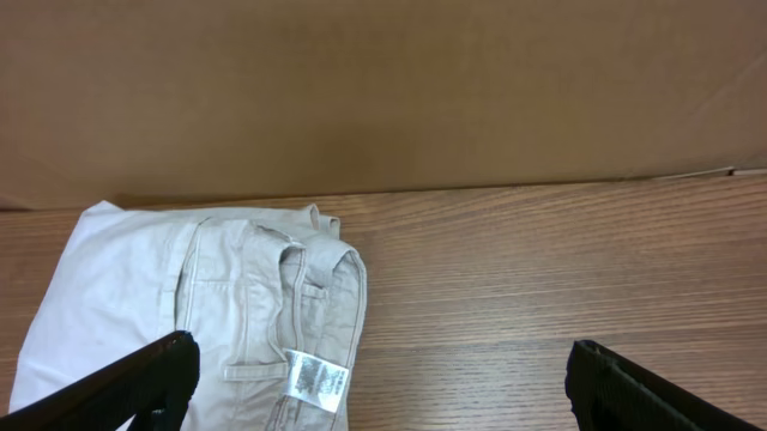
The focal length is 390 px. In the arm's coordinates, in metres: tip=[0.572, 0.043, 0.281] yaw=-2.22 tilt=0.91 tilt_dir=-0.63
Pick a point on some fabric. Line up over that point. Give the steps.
Fabric: pixel (243, 275)
Where the gripper would land: (386, 391)
Offset right in the picture ≈ -0.122 m
Offset up in the picture ≈ 0.087 m
Picture right, in the arm's axes = (cos(yaw), sin(yaw)) = (cos(-2.22), sin(-2.22)) = (-0.605, -0.797)
Picture up, in the arm's axes = (-sin(yaw), cos(yaw)) = (0.797, -0.605)
Move = offset right × picture right + offset up × picture up = -0.122 × (-0.605, -0.797) + 0.087 × (0.797, -0.605) = (0.143, 0.045) m
Goal = tip + move = (0.572, 0.043) + (0.143, 0.045) = (0.715, 0.088) m
Length of the move = √(0.143² + 0.045²) = 0.150 m
Lined up to begin with (within 0.02 m)? 0.150 ≥ 0.02, so no
